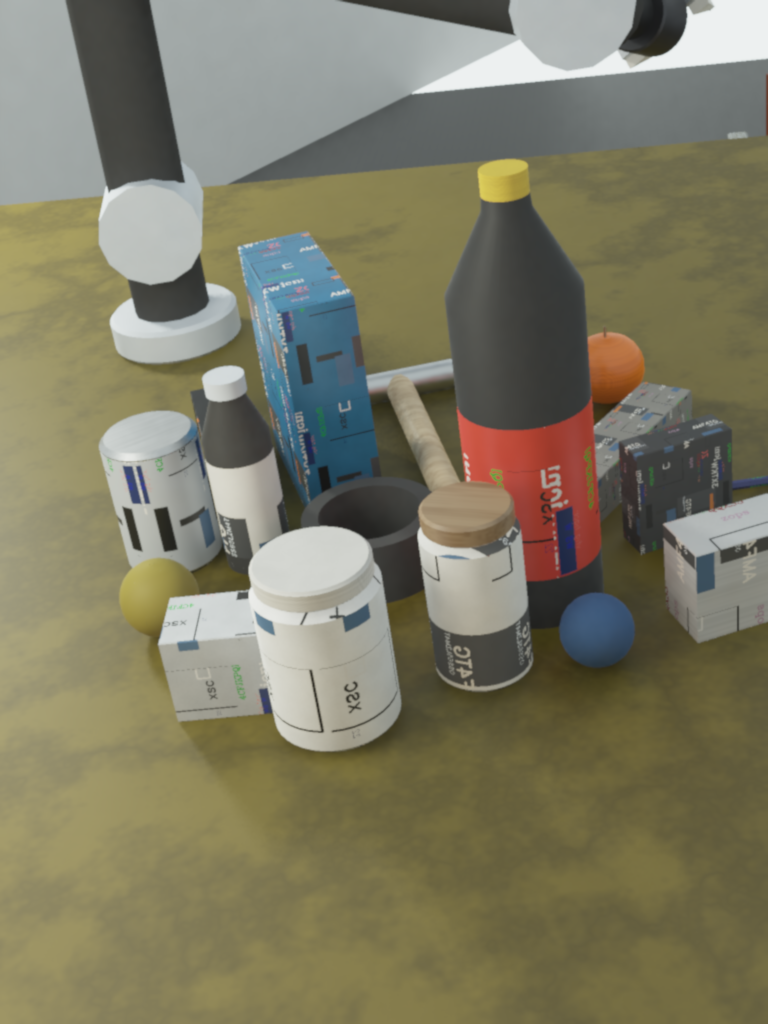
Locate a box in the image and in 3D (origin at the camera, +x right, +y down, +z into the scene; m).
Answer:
[310, 364], at (-0.054, -0.109, 1.084)

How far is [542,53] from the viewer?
3.971ft

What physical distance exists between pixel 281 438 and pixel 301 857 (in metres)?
0.46

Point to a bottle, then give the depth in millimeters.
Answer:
[528, 388], 911 millimeters

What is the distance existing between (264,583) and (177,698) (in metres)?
0.13

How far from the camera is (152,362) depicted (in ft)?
4.80

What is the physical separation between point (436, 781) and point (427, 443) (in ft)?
1.25

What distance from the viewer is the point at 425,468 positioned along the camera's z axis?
1.18m

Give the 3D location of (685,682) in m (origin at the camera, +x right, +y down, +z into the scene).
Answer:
(0.192, 0.109, 0.937)

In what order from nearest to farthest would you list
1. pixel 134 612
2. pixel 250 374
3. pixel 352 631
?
pixel 352 631, pixel 134 612, pixel 250 374

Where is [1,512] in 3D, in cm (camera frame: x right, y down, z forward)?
(-32.5, 0.0, 124.8)

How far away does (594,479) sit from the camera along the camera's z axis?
97.7 centimetres

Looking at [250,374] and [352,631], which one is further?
[250,374]

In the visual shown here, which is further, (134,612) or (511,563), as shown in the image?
(134,612)

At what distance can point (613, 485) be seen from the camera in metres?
1.11

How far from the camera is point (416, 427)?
4.029ft

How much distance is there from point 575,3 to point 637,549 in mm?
458

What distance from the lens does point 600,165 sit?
180.6 centimetres

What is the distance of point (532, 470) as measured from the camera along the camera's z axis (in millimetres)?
941
